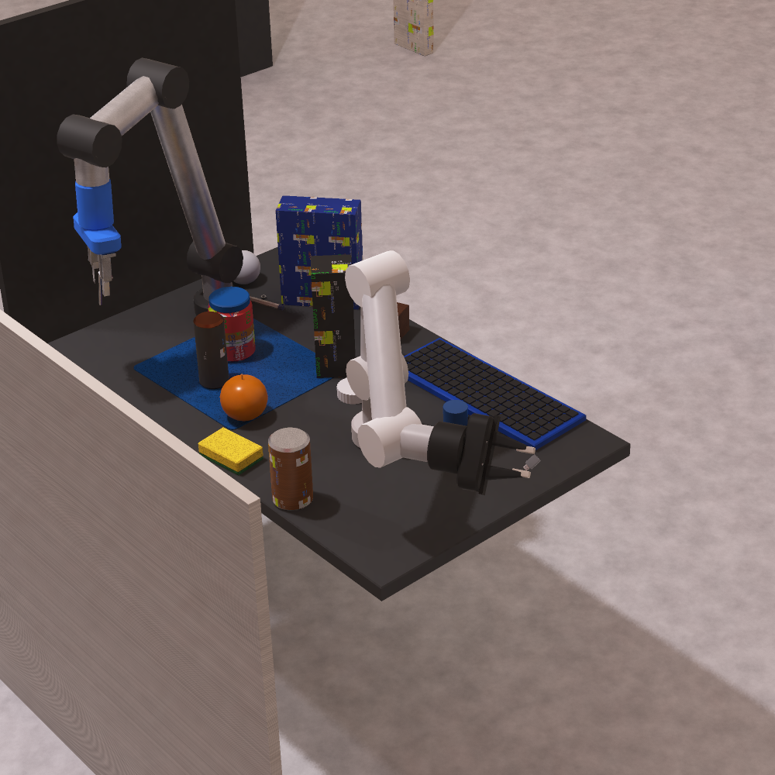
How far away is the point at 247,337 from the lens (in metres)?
3.057

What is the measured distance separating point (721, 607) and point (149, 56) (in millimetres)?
1597

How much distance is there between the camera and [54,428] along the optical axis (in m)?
2.659

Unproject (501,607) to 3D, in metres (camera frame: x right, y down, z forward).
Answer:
(0.237, 0.457, 3.506)

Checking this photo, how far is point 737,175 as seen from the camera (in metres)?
5.151

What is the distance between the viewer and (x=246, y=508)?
2.261 m

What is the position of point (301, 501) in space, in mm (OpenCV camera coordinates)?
(-136, 182, 2695)

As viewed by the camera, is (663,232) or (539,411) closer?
(539,411)

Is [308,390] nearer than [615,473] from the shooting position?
Yes

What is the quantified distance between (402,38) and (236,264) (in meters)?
3.071

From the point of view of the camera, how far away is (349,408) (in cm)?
294.5

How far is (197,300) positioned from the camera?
125.90 inches

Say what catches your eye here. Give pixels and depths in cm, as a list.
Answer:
- can (211, 349): 295.4 cm

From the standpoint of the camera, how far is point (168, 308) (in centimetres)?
324.6

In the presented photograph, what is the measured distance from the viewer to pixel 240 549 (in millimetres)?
2320

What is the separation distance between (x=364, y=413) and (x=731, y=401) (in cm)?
157.0

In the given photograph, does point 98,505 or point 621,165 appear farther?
point 621,165

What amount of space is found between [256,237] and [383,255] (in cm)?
224.6
